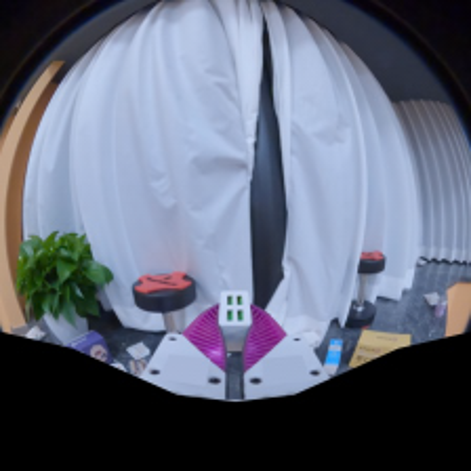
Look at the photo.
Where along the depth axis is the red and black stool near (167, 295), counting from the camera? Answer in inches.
14.0

